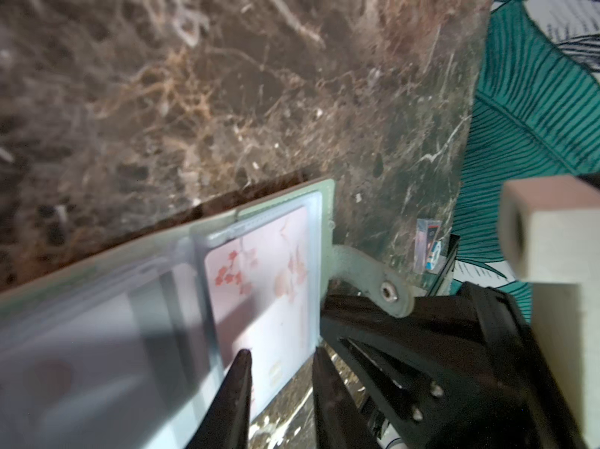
Operator: Going 10 mm along the direction the fingers point: short of the pink-white credit card near <261, 280> still?
Robot: Yep.
Operator: In the camera's picture, would you move the gripper up or down to point at the pink-white credit card near <261, 280>? Reply in plain English.
Robot: Needs to go up.
Operator: Give the horizontal offset in the image from the fingertips to the pink-white credit card near <261, 280>. Reply in plain English.
Robot: Just about 6 mm to the left.
